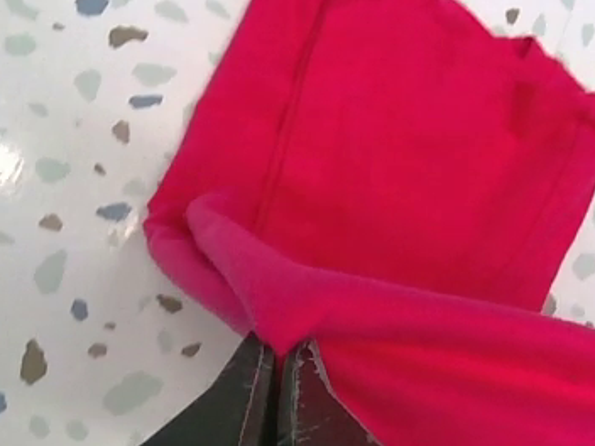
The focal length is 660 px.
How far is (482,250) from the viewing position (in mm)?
376

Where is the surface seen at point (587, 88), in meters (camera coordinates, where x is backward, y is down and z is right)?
(-0.431, -0.089, 0.192)

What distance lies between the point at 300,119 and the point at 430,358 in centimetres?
19.2

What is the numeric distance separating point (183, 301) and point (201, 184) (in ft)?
0.191

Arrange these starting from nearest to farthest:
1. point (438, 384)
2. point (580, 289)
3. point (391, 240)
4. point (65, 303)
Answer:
point (438, 384), point (65, 303), point (391, 240), point (580, 289)

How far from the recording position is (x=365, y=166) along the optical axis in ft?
1.181

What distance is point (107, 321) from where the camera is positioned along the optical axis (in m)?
0.313

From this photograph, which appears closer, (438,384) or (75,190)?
(438,384)

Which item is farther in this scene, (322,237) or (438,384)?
(322,237)

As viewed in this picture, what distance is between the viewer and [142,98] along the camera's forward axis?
0.332 meters

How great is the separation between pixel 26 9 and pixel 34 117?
0.053 m

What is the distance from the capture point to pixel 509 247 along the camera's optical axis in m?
0.381

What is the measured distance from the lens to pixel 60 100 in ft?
1.046

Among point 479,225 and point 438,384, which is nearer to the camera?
point 438,384

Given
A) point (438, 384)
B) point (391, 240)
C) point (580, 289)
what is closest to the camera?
point (438, 384)

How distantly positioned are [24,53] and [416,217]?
21.5cm

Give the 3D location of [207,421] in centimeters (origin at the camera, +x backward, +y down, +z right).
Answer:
(-9.6, 2.9, -1.3)

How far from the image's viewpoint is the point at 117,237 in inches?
12.57

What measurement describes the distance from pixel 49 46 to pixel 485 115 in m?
0.242

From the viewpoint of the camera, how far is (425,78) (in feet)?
1.243

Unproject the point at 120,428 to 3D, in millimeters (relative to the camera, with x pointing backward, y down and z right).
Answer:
(-308, 97, -83)

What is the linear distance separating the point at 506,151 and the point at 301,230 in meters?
0.139

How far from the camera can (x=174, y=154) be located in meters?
0.334
